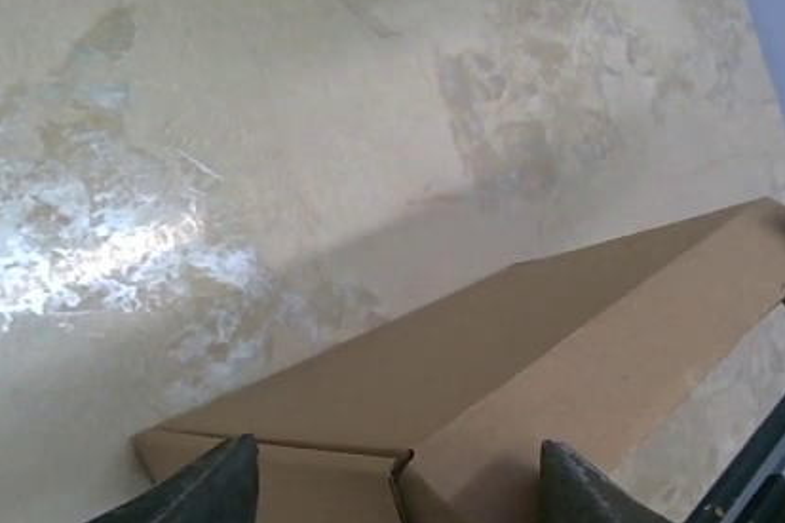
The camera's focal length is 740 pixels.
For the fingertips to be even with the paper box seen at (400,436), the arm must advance 0.8 centimeters.
